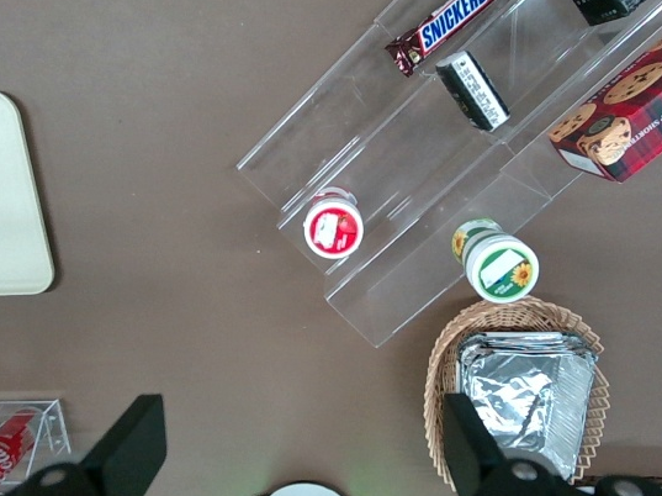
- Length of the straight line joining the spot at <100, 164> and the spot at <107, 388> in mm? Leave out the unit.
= 304
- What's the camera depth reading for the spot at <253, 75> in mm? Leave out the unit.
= 543
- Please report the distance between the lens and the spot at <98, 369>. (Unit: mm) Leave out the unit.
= 666
